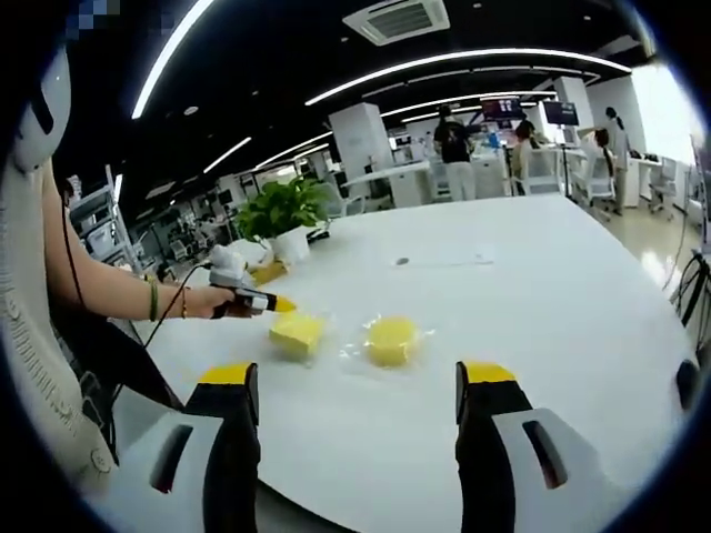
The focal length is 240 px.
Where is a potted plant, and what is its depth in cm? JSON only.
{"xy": [283, 213], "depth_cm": 79.3}
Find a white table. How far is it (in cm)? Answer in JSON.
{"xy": [533, 277], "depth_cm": 39.9}
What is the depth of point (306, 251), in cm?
92.2
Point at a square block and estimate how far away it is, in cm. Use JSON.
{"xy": [297, 332], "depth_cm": 41.9}
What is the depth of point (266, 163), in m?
5.27
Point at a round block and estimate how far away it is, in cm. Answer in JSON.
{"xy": [391, 339], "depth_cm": 34.4}
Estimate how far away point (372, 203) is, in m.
4.42
